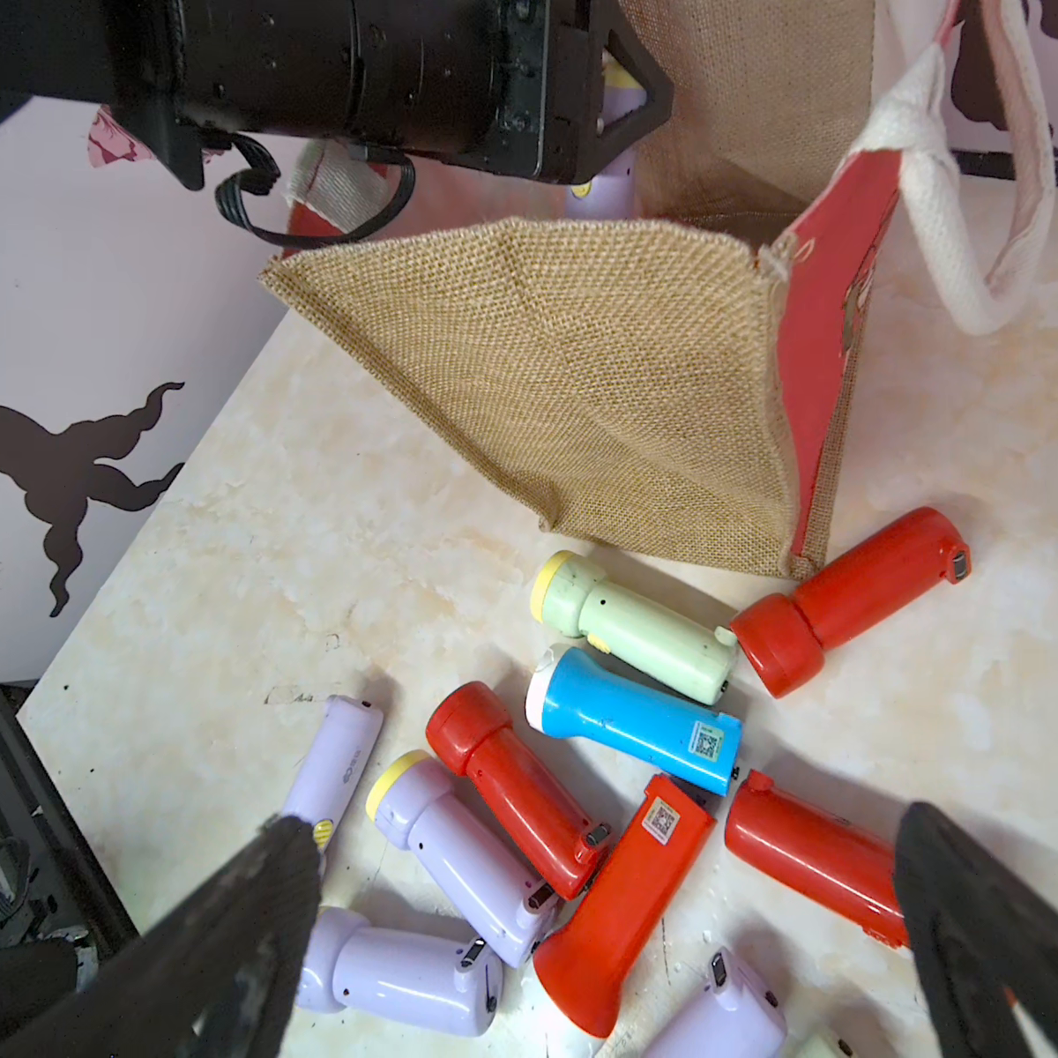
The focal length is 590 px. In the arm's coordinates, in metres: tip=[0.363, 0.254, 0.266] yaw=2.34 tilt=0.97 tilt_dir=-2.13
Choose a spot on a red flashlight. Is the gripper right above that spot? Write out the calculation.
Red flashlight: pixel (815, 860)
Spot straight below the gripper: (764, 835)
Error right in the image: about 0.021 m
Error up in the image: about -0.010 m
Image right, in the arm's axes = (cos(yaw), sin(yaw)) = (cos(2.34), sin(2.34)) = (-0.696, 0.718)
Image up, in the arm's axes = (-sin(yaw), cos(yaw)) = (-0.718, -0.696)
Move = error right * image right + error up * image up = 0.021 * (-0.696, 0.718) + (-0.010) * (-0.718, -0.696) = (-0.007, 0.022) m
New position = tip + move = (0.363, 0.254) + (-0.007, 0.022) = (0.356, 0.276) m
Distance to move = sqrt((-0.007)^2 + 0.022^2) = 0.023 m
Lined up (within 0.02 m)? 0.023 >= 0.02, so no
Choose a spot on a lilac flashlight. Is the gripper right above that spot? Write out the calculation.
Lilac flashlight: pixel (339, 761)
Spot straight below the gripper: (764, 835)
Error right in the image: about -0.264 m
Error up in the image: about 0.037 m
Image right, in the arm's axes = (cos(yaw), sin(yaw)) = (cos(2.34), sin(2.34)) = (-0.696, 0.718)
Image up, in the arm's axes = (-sin(yaw), cos(yaw)) = (-0.718, -0.696)
Move = error right * image right + error up * image up = -0.264 * (-0.696, 0.718) + 0.037 * (-0.718, -0.696) = (0.157, -0.215) m
New position = tip + move = (0.363, 0.254) + (0.157, -0.215) = (0.520, 0.039) m
Distance to move = sqrt(0.157^2 + (-0.215)^2) = 0.266 m
Lined up (within 0.02 m)? 0.266 >= 0.02, so no
